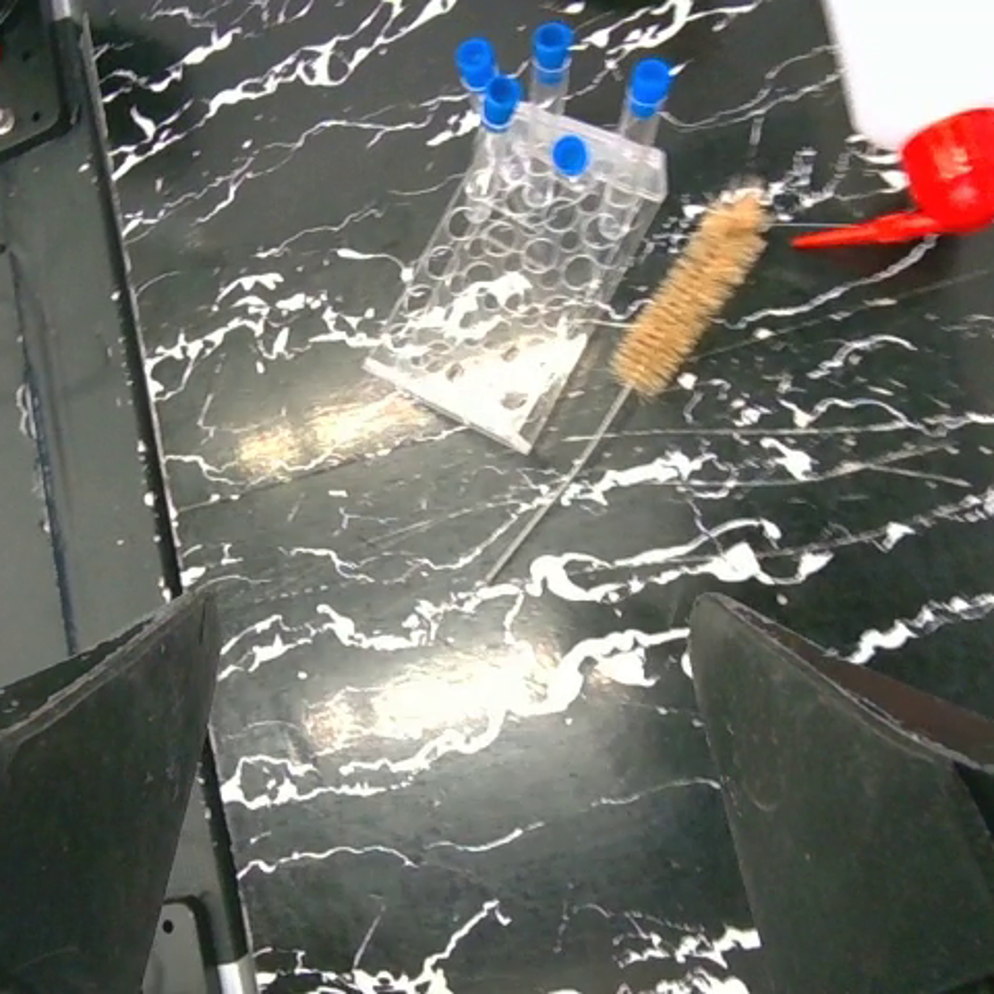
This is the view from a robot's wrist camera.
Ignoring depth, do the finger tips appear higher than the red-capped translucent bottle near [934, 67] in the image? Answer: No.
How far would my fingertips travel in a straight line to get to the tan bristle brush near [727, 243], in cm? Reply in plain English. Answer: The tan bristle brush near [727, 243] sits 24.6 cm from the gripper's fingertips.
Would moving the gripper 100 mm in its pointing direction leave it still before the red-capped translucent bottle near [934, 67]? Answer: Yes
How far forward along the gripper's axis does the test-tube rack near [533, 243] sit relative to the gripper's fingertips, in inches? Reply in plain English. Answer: Counting only the direction the gripper points, the test-tube rack near [533, 243] is ahead of the jaw tips by 9.7 in.
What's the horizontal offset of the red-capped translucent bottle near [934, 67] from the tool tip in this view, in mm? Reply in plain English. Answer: Measured sideways from the fingers, the position of the red-capped translucent bottle near [934, 67] is 172 mm to the right.
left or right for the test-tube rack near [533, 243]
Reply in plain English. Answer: With the gripper as reference, the test-tube rack near [533, 243] sits to the right.
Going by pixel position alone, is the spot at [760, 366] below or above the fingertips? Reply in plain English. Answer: The spot at [760, 366] appears above the fingertips in the picture.
